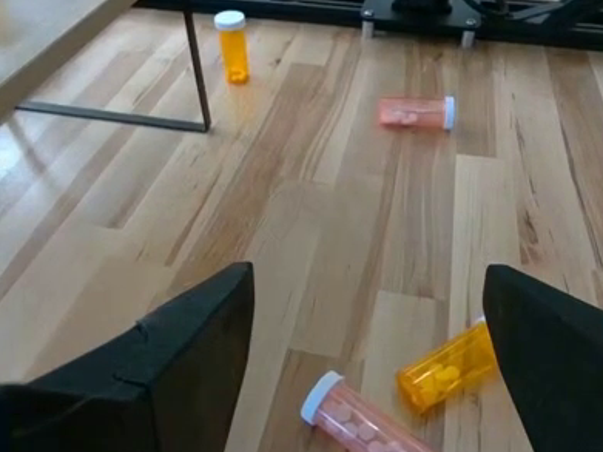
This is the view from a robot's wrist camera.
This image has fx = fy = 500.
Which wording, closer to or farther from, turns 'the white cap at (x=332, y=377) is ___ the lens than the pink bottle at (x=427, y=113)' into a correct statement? Closer to
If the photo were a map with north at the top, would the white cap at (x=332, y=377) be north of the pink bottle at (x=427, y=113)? No
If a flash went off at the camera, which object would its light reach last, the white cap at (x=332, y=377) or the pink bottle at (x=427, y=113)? The pink bottle
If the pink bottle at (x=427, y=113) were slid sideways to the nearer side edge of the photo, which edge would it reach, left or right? Right
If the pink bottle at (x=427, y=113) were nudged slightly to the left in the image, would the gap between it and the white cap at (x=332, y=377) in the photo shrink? Yes
